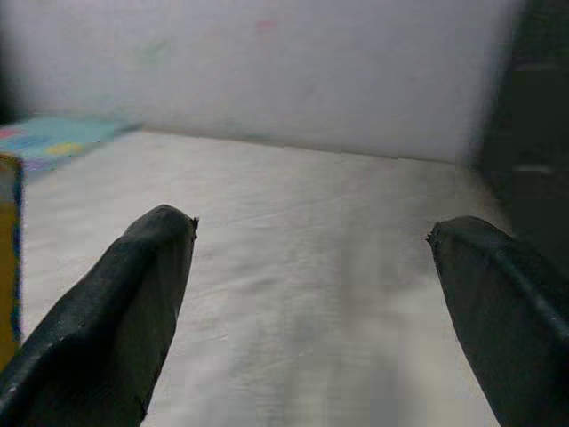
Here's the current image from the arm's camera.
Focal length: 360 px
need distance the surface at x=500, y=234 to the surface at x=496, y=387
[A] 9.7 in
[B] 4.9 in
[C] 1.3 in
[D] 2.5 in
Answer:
C
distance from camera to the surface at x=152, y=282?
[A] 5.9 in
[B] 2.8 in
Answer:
B
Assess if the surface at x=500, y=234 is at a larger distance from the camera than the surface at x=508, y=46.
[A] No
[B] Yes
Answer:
A
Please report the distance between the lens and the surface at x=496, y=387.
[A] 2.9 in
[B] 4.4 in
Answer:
A
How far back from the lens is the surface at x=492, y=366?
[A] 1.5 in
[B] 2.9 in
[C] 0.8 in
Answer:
B
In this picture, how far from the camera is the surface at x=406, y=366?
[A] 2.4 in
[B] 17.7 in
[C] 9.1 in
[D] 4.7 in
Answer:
B
